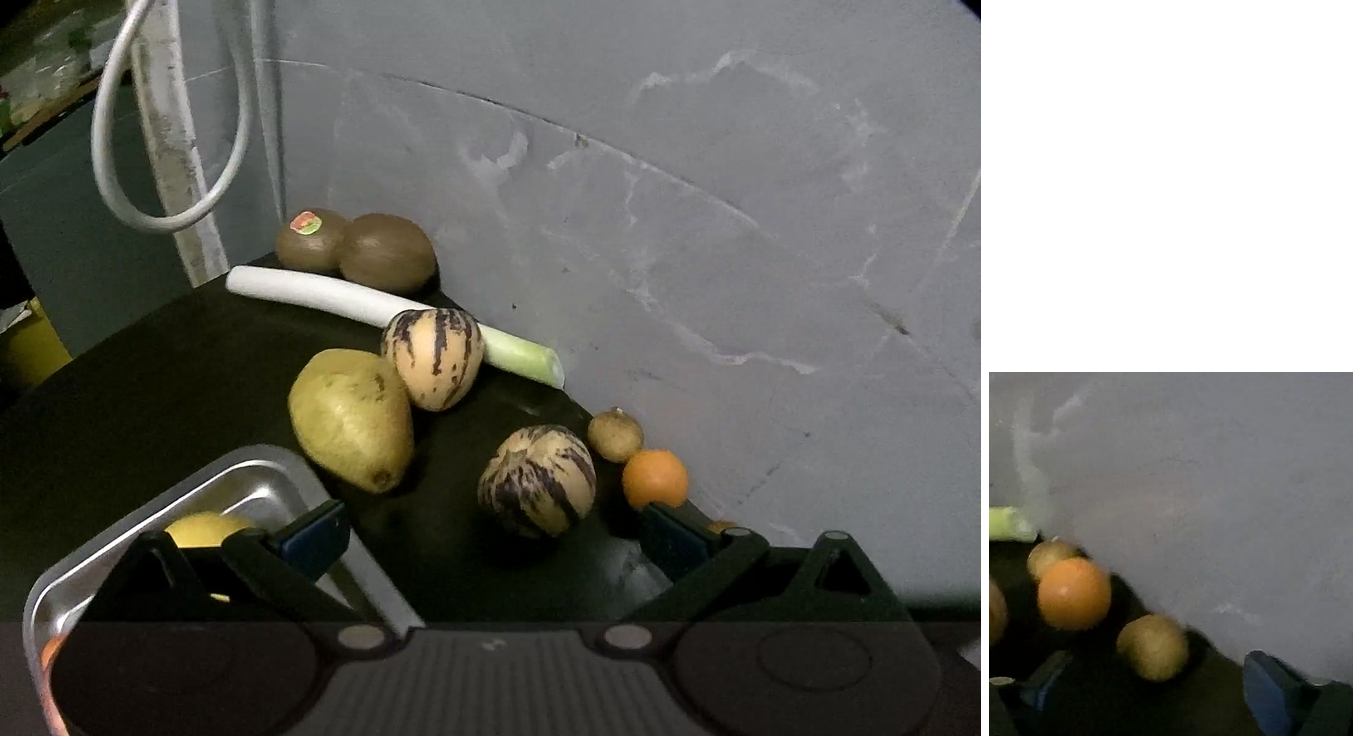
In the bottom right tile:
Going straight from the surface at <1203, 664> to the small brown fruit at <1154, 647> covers 2.6 cm.
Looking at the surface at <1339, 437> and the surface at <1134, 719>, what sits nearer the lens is the surface at <1339, 437>.
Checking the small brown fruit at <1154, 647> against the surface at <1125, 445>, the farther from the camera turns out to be the small brown fruit at <1154, 647>.
